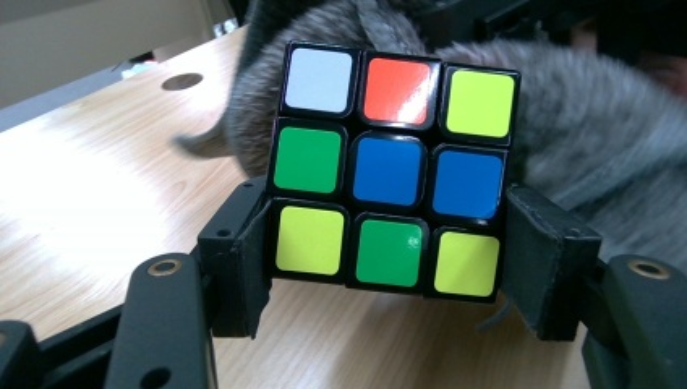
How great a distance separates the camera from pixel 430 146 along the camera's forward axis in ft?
0.290

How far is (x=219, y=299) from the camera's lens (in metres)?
0.072

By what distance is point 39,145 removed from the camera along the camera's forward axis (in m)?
0.334

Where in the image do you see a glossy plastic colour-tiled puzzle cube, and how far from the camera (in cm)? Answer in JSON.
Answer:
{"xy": [392, 167], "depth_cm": 8.6}

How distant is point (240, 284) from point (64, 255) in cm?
22.3

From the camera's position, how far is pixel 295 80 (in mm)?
86

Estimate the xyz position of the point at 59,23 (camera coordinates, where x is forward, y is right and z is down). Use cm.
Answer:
(123.6, -100.5, -60.6)

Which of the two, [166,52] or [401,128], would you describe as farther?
[166,52]

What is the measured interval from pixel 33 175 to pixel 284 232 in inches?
12.83

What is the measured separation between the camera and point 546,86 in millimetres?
123

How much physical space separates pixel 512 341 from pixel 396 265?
0.381 feet

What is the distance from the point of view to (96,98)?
407 millimetres

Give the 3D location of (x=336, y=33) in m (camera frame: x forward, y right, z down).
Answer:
(0.138, -0.003, -0.063)

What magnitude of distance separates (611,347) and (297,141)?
0.075 meters

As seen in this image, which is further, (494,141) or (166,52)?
(166,52)

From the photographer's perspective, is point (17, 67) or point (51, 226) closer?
point (51, 226)

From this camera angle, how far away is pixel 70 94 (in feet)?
4.567

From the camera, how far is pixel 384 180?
8.6 cm
